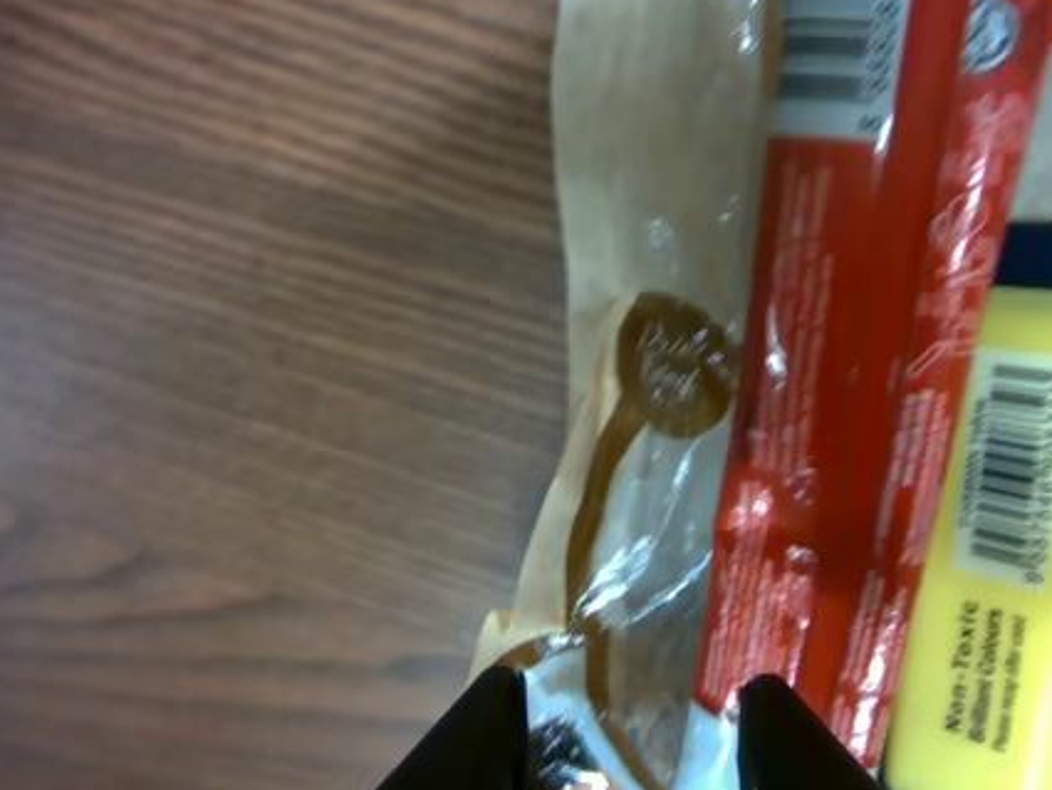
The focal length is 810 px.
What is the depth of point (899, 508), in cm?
10.0
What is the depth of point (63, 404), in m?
0.173
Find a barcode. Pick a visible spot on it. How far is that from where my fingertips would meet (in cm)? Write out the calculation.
Where the fingertips would meet: pixel (639, 712), depth ≈ 9.5 cm
Barcode: pixel (842, 26), depth ≈ 8.8 cm
Forward = object depth - fingertip depth = 8.8 - 9.5 = -0.7 cm
Right of the fingertips ≈ 2.2 cm
Down from the fingertips ≈ -7.8 cm
Distance = √(forward² + right² + down²) = √((-0.7)² + 2.2² + (-7.8)²) = 8.1 cm
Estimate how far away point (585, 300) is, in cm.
14.2
